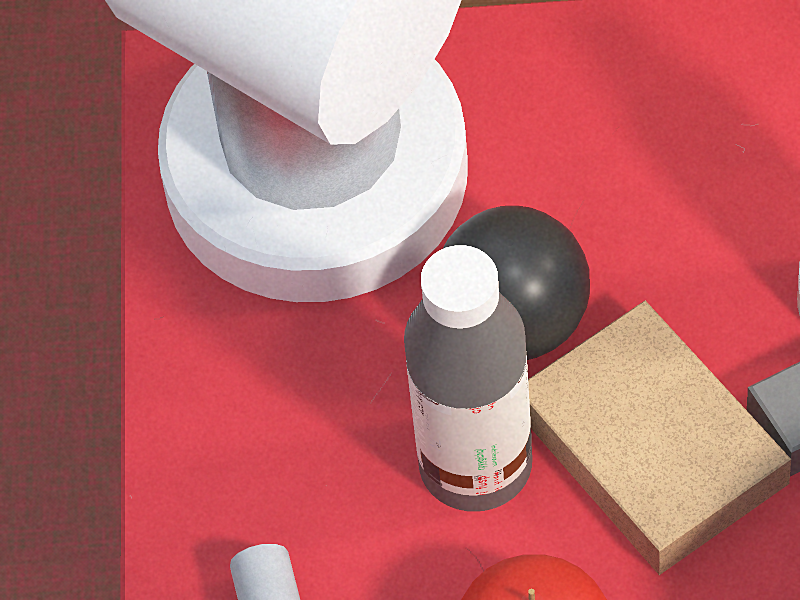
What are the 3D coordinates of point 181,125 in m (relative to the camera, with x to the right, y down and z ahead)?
(-0.096, -0.077, 1.524)

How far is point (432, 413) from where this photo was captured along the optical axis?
1.393 metres

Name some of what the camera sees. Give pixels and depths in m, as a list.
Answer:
- bottle (468,383): 1.365 m

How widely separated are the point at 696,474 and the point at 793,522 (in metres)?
0.048

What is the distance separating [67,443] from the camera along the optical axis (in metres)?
2.406

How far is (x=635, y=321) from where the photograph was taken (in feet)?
4.831

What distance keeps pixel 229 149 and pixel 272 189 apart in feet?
0.083

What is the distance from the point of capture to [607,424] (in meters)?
1.448

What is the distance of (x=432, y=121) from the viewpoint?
1.518m

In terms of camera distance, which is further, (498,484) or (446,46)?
(446,46)

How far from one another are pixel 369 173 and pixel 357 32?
139mm

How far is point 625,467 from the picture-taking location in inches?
56.57

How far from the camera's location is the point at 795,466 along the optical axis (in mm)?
1450

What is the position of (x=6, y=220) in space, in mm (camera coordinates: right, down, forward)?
(-285, -58, 2503)

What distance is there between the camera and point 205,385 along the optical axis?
1497mm

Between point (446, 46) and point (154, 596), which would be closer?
point (154, 596)

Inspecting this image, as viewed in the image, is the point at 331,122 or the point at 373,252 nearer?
the point at 331,122

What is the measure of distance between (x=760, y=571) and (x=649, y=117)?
231mm
